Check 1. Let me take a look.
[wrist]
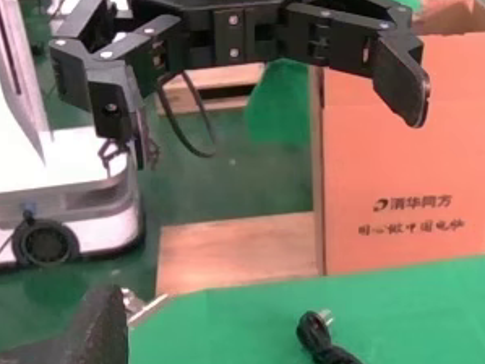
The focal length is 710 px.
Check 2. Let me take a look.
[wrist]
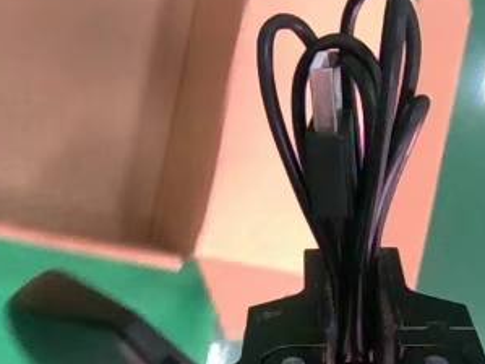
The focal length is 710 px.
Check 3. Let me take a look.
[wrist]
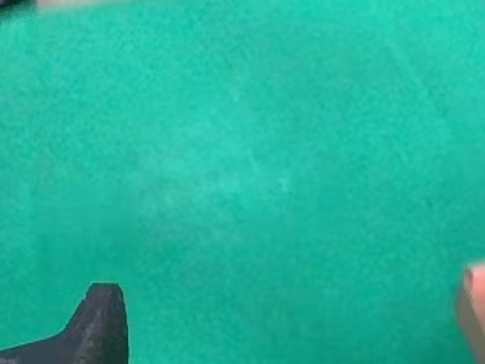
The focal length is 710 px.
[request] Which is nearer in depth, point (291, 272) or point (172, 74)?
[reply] Point (291, 272).
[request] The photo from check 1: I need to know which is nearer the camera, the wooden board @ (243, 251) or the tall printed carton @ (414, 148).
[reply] The tall printed carton.
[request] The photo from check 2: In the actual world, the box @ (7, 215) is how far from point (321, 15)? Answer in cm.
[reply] 23 centimetres.
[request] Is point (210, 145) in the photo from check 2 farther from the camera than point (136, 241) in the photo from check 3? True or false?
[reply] False.
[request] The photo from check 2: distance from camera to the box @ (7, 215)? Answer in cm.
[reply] 42 centimetres.
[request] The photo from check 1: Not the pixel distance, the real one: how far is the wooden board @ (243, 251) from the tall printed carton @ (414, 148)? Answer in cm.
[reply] 96 centimetres.
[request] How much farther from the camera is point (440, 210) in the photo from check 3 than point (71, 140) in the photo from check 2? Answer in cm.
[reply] 9 centimetres.
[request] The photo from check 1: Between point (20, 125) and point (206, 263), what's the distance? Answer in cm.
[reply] 73 centimetres.
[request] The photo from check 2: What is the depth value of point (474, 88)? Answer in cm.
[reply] 58 centimetres.
